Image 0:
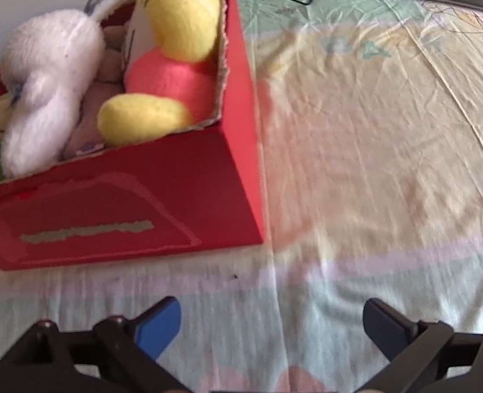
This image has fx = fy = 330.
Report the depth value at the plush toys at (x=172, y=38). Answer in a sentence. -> The range from the camera to the plush toys at (x=172, y=38) is 17.2 centimetres.
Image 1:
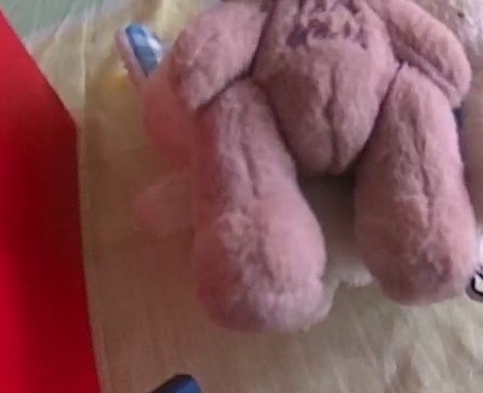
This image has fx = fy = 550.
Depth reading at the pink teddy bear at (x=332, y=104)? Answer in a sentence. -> The photo places the pink teddy bear at (x=332, y=104) at a depth of 16.0 centimetres.
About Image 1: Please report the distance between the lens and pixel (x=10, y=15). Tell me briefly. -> The photo places pixel (x=10, y=15) at a depth of 38.9 centimetres.
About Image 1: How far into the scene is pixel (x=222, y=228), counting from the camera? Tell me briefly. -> The camera is separated from pixel (x=222, y=228) by 15.3 centimetres.
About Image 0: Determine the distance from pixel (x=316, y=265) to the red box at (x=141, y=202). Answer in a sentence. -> The distance separating pixel (x=316, y=265) and the red box at (x=141, y=202) is roughly 13.0 centimetres.
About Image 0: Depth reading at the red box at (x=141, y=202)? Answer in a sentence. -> Along the camera's viewing axis, the red box at (x=141, y=202) is 19.0 centimetres out.
